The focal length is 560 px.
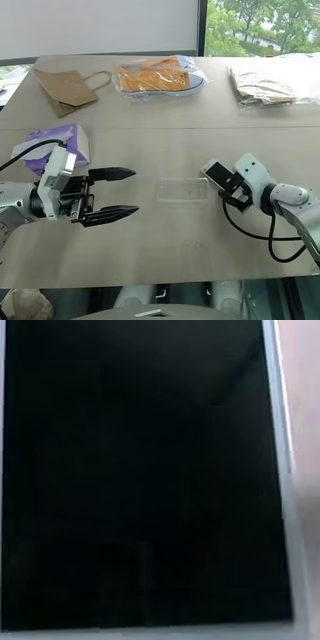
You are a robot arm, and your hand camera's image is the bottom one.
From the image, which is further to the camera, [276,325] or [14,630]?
[276,325]

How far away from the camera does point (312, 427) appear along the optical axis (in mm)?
113

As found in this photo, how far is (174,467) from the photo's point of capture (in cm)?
9.7

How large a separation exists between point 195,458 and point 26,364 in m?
0.034

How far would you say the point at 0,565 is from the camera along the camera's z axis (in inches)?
3.43

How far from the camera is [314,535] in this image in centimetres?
10.9

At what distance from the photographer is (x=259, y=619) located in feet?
0.307

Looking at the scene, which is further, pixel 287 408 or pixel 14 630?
pixel 287 408

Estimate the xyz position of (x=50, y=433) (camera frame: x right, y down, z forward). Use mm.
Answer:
(-18, -8, 93)

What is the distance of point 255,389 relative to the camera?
103 millimetres

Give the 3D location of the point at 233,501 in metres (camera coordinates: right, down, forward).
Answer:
(0.012, 0.003, 0.097)

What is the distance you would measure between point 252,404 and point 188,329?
0.059 ft

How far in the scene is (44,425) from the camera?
0.307 ft

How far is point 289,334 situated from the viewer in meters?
0.117

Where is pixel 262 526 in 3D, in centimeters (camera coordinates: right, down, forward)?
(1.7, 0.8, 9.7)

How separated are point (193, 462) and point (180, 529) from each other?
1.2cm

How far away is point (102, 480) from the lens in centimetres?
9.4

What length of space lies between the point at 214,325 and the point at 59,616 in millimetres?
58

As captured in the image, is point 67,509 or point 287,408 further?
point 287,408

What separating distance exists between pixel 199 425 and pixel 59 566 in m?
0.034
